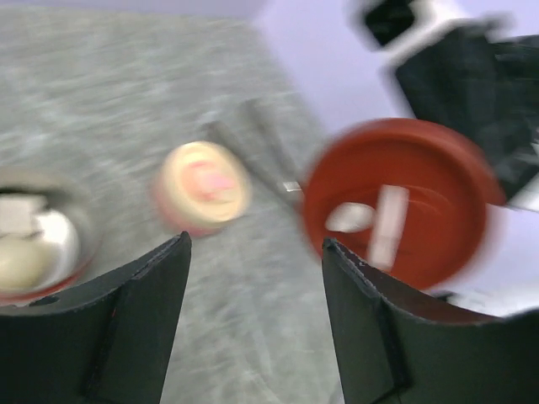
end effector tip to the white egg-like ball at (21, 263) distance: 23.9cm.
